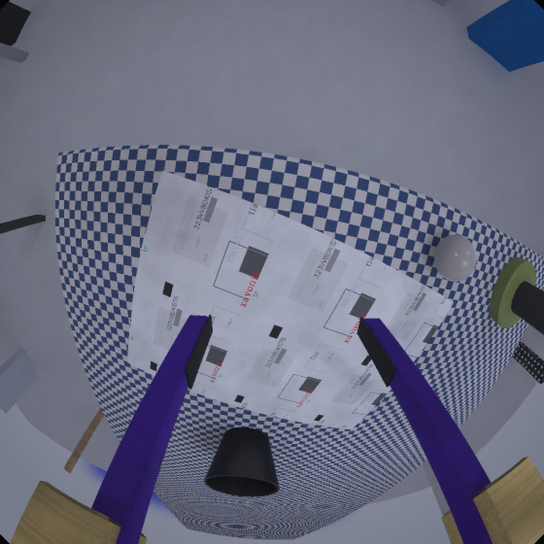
the ball at <455, 257> depth (from camera): 14.3 cm
direct distance the ball at <455, 257>–the cup at <243, 460>: 28.3 cm
range to the cup at <243, 460>: 19.7 cm
point <402, 63> behind point <421, 326> (depth): 51.5 cm
point <122, 256> camera range: 18.0 cm
depth difference (point <480, 375> farther than point <252, 253>): 5.8 cm
point <92, 131> camera range: 83.5 cm
point <519, 213> depth value: 93.1 cm
